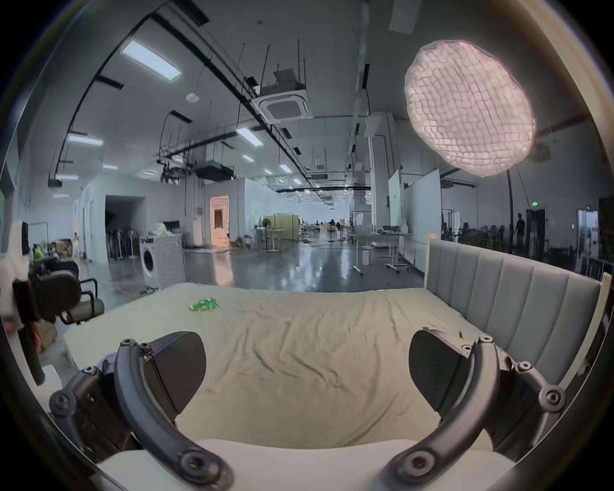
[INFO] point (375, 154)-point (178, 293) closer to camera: Point (178, 293)
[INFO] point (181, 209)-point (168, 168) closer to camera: Point (168, 168)
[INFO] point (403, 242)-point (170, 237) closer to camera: Point (170, 237)
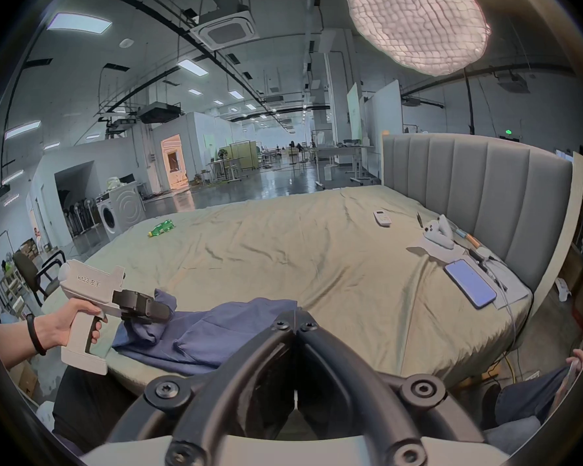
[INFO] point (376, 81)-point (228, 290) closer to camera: Point (228, 290)
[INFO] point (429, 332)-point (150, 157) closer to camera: Point (429, 332)
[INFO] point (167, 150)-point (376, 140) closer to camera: Point (376, 140)
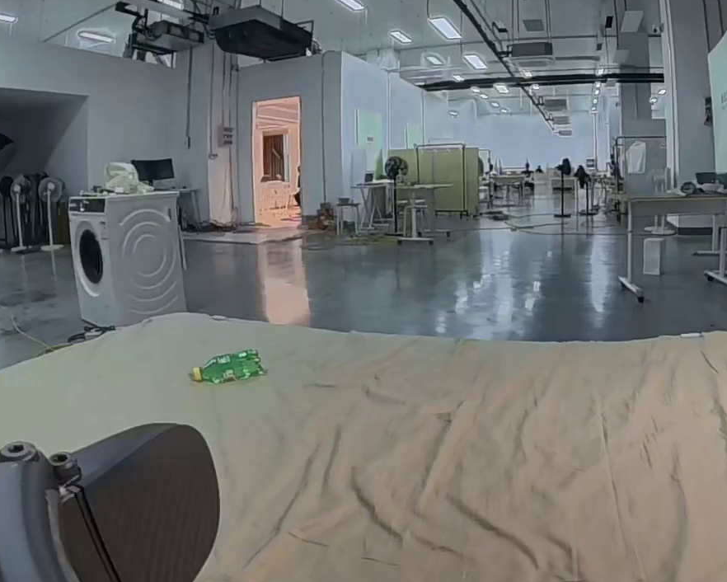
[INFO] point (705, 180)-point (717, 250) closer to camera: Point (705, 180)
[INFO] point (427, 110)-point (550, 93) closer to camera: Point (550, 93)
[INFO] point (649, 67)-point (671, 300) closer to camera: Point (671, 300)
